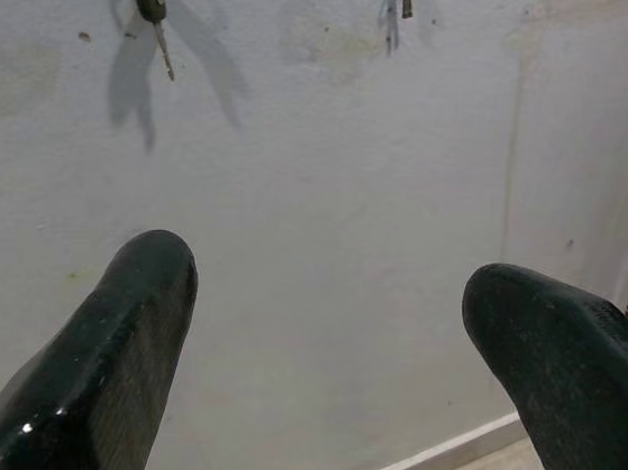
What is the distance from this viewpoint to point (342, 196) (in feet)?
1.755

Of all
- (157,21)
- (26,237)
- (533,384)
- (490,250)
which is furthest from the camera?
(490,250)

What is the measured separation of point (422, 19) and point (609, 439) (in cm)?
48.9

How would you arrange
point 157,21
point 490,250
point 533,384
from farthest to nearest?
point 490,250 > point 157,21 > point 533,384

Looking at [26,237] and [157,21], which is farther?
[26,237]

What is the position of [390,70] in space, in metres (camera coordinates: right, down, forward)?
(0.081, -0.177, 0.488)

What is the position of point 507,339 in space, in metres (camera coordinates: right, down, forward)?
(0.039, 0.021, 0.091)

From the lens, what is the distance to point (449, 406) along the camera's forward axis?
832 millimetres

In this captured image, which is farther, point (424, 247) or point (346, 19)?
point (424, 247)

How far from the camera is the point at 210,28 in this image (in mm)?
406

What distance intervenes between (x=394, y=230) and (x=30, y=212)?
0.407 m

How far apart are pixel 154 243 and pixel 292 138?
1.316 ft

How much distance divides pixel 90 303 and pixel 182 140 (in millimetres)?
394

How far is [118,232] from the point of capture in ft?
1.500

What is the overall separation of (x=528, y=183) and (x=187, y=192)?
47.1cm

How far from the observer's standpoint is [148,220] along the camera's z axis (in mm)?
463

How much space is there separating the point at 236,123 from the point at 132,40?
0.382ft

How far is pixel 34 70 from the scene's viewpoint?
1.218 ft

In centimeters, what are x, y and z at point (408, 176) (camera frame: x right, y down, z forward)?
(11.5, -7.3, 55.8)

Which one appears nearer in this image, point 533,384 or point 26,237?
point 533,384

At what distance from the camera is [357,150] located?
51.6 centimetres

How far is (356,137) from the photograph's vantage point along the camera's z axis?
1.667 feet

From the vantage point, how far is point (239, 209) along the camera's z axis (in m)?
0.494
